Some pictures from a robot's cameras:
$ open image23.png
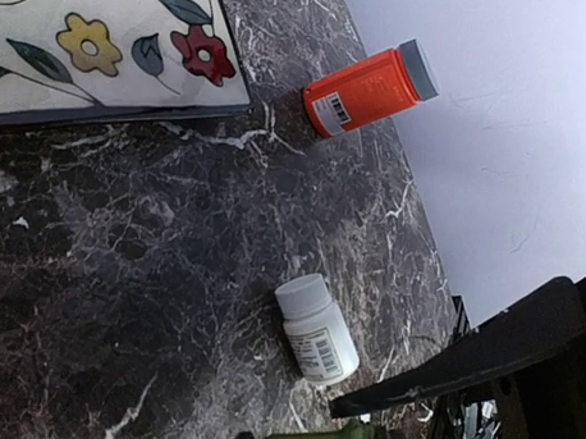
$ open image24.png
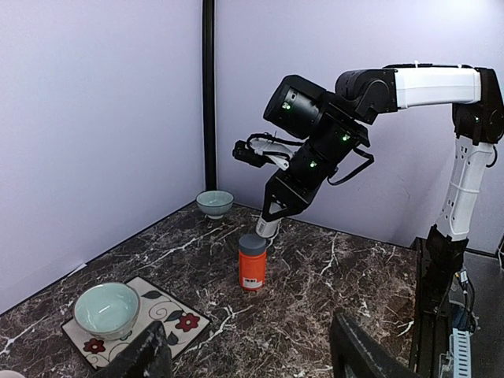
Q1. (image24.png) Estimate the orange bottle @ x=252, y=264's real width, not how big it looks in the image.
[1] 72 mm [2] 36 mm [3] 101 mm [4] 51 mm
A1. 4

